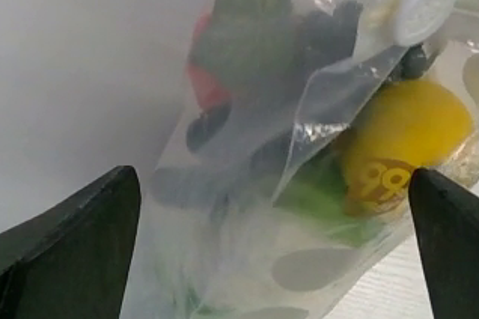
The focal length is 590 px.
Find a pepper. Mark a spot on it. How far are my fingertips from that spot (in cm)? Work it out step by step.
Where the fingertips would meet: pixel (279, 187), depth: about 14.9 cm
Pepper: pixel (405, 142), depth: about 14.4 cm
Ahead = object depth - fingertip depth = 14.4 - 14.9 = -0.5 cm
Right of the fingertips: about 3.1 cm
Down from the fingertips: about -1.2 cm
Straight-line distance = sqrt(ahead^2 + right^2 + down^2) = sqrt((-0.5)^2 + 3.1^2 + (-1.2)^2) = 3.4 cm
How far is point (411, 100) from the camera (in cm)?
14.1
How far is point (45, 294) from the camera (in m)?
0.09
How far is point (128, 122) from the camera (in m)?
0.37
